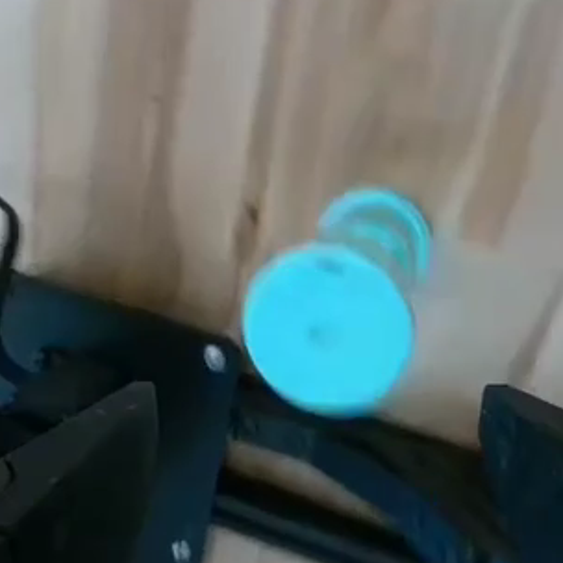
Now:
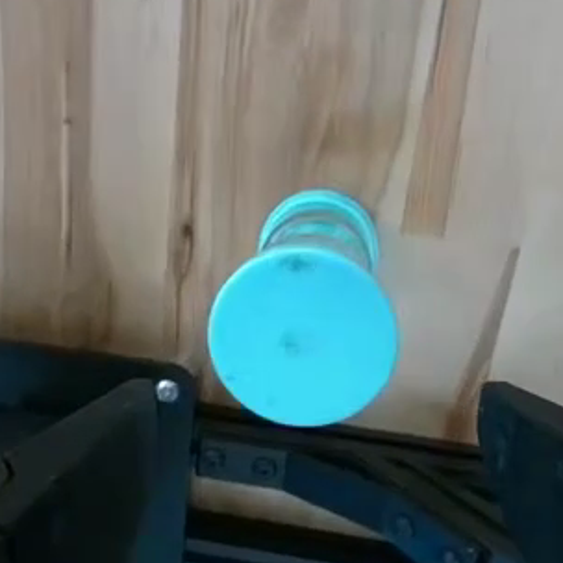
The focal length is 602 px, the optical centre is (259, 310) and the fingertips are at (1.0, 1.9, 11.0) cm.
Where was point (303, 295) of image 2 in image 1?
[331, 295]
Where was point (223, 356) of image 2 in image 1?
[254, 340]
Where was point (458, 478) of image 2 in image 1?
[476, 483]
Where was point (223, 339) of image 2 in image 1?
[256, 324]
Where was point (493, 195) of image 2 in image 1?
[553, 215]
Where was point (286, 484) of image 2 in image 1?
[313, 459]
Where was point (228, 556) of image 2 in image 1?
[252, 518]
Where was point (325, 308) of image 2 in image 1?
[348, 309]
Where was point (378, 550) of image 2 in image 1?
[391, 536]
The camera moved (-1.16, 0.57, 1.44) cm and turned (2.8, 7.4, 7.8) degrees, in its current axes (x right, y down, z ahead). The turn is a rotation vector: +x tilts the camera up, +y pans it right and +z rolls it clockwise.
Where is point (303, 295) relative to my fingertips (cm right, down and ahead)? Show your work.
Match in image 1: (331, 295)
Lens distortion: small
Without the rotation = (331, 295) rotated by (-2.8, -7.4, -7.8) degrees = (252, 320)
Disparity in x = 252 - 303 = -51 px
Pixels from centre = 252 - 259 = -7 px
Depth = (focal length * move right - pixels from centre * move ahead) / disparity = (602 * (-1.16) - (-7) * 1.44) / (-51) = (-698.32 - (-10.08)) / (-51) = -688.24 / (-51) = 13.5 cm
Right of the camera = (x - centre x) * depth / focal length = (303 - 259) * 13.5 / 602 = 1.0 cm
Down from the camera = (y - centre y) * depth / focal length = (295 - 310) * 13.5 / 602 = -0.3 cm
From the fingertips = (right, down, depth) - fingertips = (1.0, -0.3, 13.5) - (1.0, 1.9, 11.0) = (0.0, -2.2, 2.5) cm
Between the fingers? no
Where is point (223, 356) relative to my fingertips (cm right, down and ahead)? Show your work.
Match in image 1: (254, 340)
Lens distortion: small
Without the rotation = (254, 340) rotated by (-2.8, -7.4, -7.8) degrees = (182, 376)
Disparity in x = 182 - 223 = -41 px
Pixels from centre = 182 - 259 = -77 px
Depth = (focal length * move right - pixels from centre * move ahead) / disparity = (602 * (-1.16) - (-77) * 1.44) / (-41) = (-698.32 - (-110.88)) / (-41) = -587.44 / (-41) = 14.3 cm
Right of the camera = (x - centre x) * depth / focal length = (223 - 259) * 14.3 / 602 = -0.9 cm
Down from the camera = (y - centre y) * depth / focal length = (356 - 310) * 14.3 / 602 = 1.1 cm
From the fingertips = (right, down, depth) - fingertips = (-0.9, 1.1, 14.3) - (1.0, 1.9, 11.0) = (-1.9, -0.8, 3.3) cm
Between the fingers? no
